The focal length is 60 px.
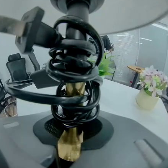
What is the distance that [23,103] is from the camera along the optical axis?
0.198 m

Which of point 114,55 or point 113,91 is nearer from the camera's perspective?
point 113,91

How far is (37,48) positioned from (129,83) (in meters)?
3.140

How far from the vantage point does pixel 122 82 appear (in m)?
1.985

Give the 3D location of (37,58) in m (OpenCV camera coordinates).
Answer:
(-1.333, -0.736, 1.271)

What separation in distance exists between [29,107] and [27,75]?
1459 mm

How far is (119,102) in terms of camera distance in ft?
0.860

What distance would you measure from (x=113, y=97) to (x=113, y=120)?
128 mm

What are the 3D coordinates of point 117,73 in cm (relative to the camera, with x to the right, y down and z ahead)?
(122.2, -35.3, 199.5)

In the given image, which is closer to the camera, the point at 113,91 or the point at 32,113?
the point at 32,113

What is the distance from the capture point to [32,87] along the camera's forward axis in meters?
0.313

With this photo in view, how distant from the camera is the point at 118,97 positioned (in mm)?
293

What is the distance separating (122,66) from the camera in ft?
5.855

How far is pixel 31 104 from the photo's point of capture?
0.676 feet

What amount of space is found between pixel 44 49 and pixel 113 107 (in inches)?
80.20

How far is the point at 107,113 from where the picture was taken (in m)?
0.214

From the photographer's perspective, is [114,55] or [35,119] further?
[114,55]
